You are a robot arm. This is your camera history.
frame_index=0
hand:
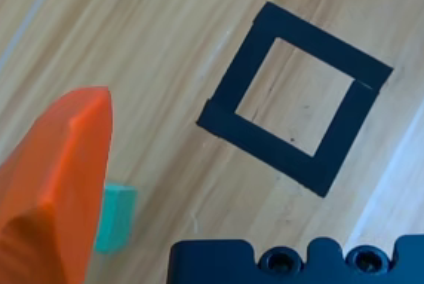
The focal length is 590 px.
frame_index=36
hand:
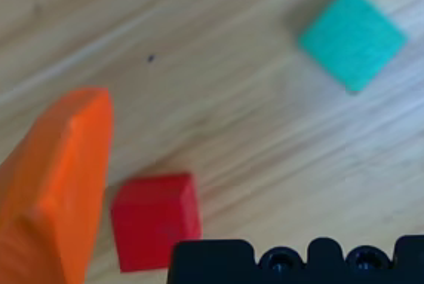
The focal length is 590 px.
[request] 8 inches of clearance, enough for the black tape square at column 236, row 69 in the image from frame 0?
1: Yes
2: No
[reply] 1
